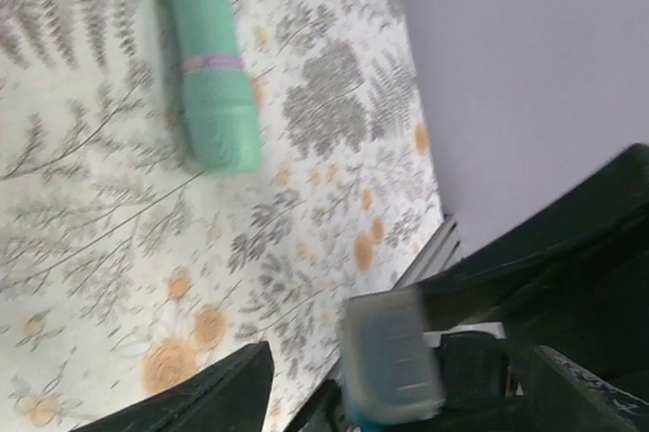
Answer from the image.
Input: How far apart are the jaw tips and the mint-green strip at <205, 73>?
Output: Roughly 25.2 cm.
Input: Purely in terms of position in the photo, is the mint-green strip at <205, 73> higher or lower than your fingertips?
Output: Higher.
